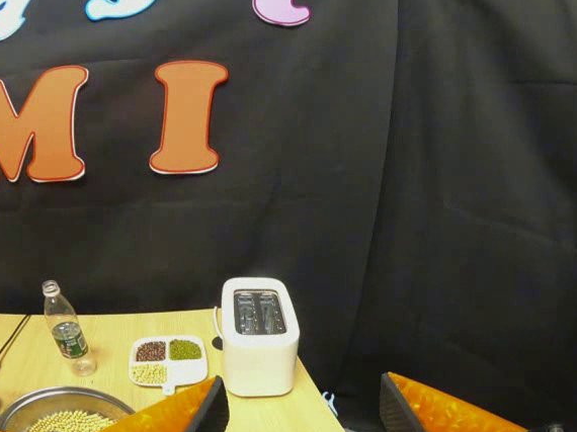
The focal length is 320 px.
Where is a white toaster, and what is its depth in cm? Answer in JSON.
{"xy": [259, 320], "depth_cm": 47.6}
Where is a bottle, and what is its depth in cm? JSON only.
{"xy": [61, 317], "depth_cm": 41.0}
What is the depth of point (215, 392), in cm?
12.2
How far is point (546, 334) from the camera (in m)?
0.467
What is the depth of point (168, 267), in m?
0.709
